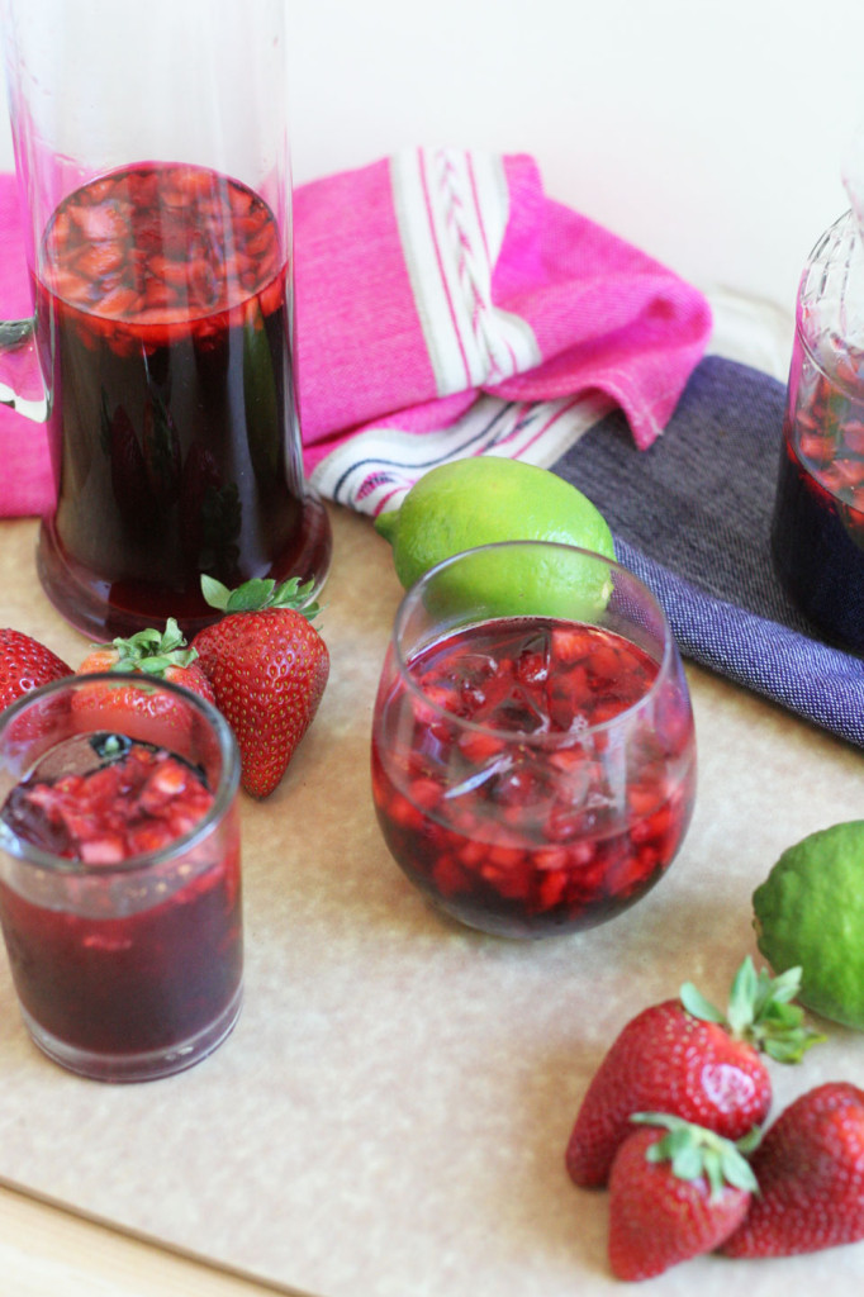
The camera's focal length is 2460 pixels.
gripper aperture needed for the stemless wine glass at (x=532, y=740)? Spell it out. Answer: Three inches.
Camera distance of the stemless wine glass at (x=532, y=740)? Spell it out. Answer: Twenty-five inches.
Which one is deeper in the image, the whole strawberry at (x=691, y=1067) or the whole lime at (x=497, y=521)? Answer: The whole lime.
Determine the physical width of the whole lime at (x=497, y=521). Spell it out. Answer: Two inches.
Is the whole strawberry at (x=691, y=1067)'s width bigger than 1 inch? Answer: Yep.
